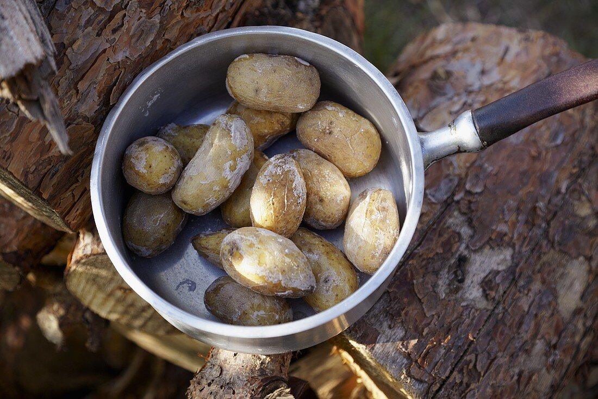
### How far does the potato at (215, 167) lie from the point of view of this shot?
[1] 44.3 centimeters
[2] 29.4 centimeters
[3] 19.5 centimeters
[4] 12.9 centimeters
[1]

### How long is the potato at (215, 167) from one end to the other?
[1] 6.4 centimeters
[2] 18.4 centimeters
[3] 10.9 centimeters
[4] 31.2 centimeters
[1]

